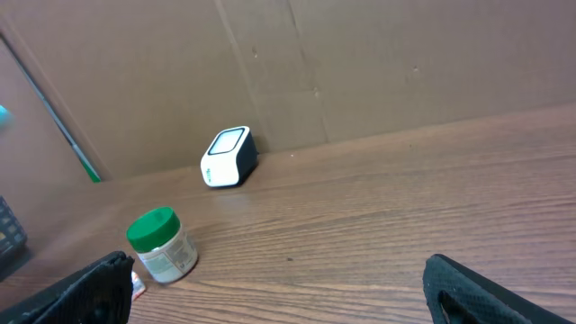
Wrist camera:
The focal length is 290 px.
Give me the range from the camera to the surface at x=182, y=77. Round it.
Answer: ~70cm
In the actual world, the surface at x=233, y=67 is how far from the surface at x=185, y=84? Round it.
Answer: ~14cm
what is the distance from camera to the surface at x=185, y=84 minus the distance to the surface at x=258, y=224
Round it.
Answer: ~25cm
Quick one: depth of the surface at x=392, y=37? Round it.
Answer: ~51cm
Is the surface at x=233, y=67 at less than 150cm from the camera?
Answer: yes
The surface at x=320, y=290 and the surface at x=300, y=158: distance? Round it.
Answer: ~34cm
